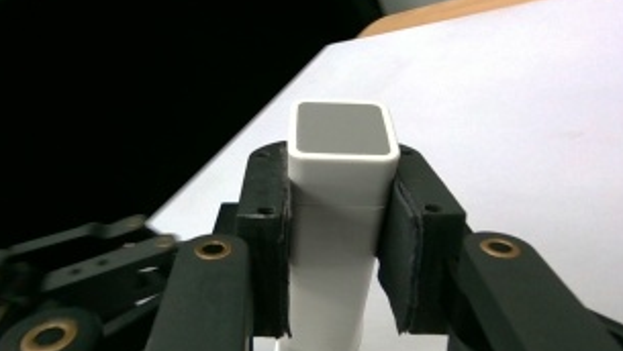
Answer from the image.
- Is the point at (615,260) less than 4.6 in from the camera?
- no
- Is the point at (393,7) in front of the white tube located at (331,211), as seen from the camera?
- no
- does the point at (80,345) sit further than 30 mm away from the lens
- yes
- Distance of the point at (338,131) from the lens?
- It's 7.9 cm away.
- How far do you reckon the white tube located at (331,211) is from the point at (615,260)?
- About 16.3 cm.
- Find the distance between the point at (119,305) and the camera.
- Roughly 15.9 cm from the viewpoint.
